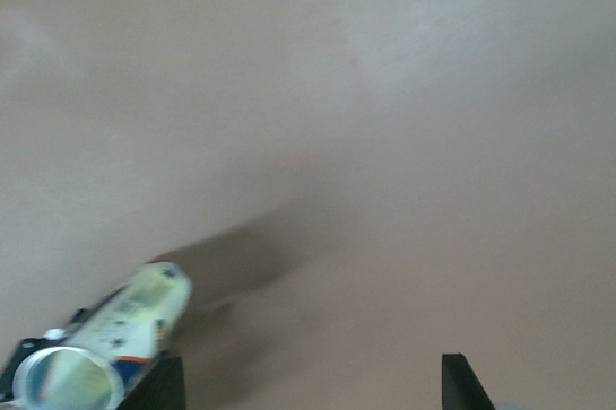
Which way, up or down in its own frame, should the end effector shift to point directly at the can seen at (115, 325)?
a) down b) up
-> a) down
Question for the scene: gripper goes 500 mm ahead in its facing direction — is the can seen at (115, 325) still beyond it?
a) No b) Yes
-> a) No
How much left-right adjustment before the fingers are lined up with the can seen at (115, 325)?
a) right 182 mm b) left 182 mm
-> b) left 182 mm
